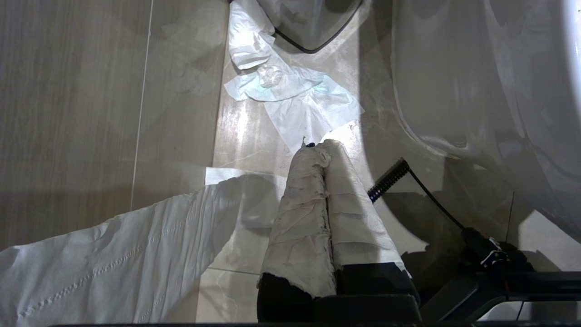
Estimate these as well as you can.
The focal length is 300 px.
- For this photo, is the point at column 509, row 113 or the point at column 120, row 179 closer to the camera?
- The point at column 509, row 113
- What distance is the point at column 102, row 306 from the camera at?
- 13.4 centimeters
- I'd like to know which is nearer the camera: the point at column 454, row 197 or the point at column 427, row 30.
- The point at column 427, row 30
